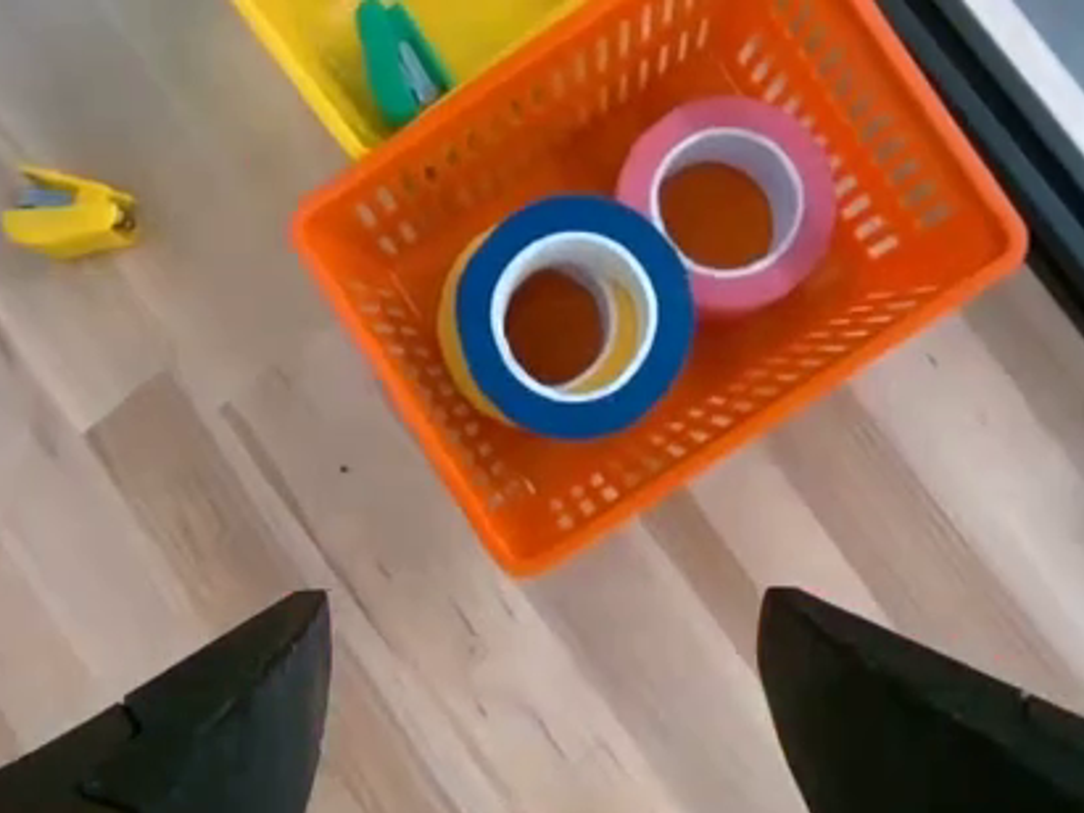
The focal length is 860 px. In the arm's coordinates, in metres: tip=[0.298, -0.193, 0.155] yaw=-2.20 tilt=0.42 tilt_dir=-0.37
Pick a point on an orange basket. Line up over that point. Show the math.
Orange basket: pixel (528, 135)
Spot straight below the gripper: (572, 557)
Error right in the image ≈ -0.011 m
Error up in the image ≈ 0.123 m
Image right, in the arm's axes = (cos(yaw), sin(yaw)) = (cos(-2.20), sin(-2.20)) = (-0.589, -0.808)
Image up, in the arm's axes = (-sin(yaw), cos(yaw)) = (0.808, -0.589)
Move = error right × image right + error up × image up = -0.011 × (-0.589, -0.808) + 0.123 × (0.808, -0.589) = (0.106, -0.064) m
Target = tip + move = (0.298, -0.193) + (0.106, -0.064) = (0.404, -0.257) m
Length of the move = √(0.106² + (-0.064)²) = 0.124 m
Already lined up (within 0.02 m)? 0.124 ≥ 0.02, so no
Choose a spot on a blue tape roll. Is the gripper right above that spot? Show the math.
Blue tape roll: pixel (586, 233)
Spot straight below the gripper: (572, 557)
Error right in the image ≈ 0.004 m
Error up in the image ≈ 0.086 m
Image right, in the arm's axes = (cos(yaw), sin(yaw)) = (cos(-2.20), sin(-2.20)) = (-0.589, -0.808)
Image up, in the arm's axes = (-sin(yaw), cos(yaw)) = (0.808, -0.589)
Move = error right × image right + error up × image up = 0.004 × (-0.589, -0.808) + 0.086 × (0.808, -0.589) = (0.067, -0.054) m
Target = tip + move = (0.298, -0.193) + (0.067, -0.054) = (0.365, -0.247) m
Length of the move = √(0.067² + (-0.054)²) = 0.086 m
Lined up (within 0.02 m)? 0.086 ≥ 0.02, so no
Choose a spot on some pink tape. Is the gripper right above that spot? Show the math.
Pink tape: pixel (729, 130)
Spot straight below the gripper: (572, 557)
Error right in the image ≈ 0.044 m
Error up in the image ≈ 0.121 m
Image right, in the arm's axes = (cos(yaw), sin(yaw)) = (cos(-2.20), sin(-2.20)) = (-0.589, -0.808)
Image up, in the arm's axes = (-sin(yaw), cos(yaw)) = (0.808, -0.589)
Move = error right × image right + error up × image up = 0.044 × (-0.589, -0.808) + 0.121 × (0.808, -0.589) = (0.072, -0.107) m
Target = tip + move = (0.298, -0.193) + (0.072, -0.107) = (0.370, -0.300) m
Length of the move = √(0.072² + (-0.107)²) = 0.129 m
Lined up (within 0.02 m)? 0.129 ≥ 0.02, so no
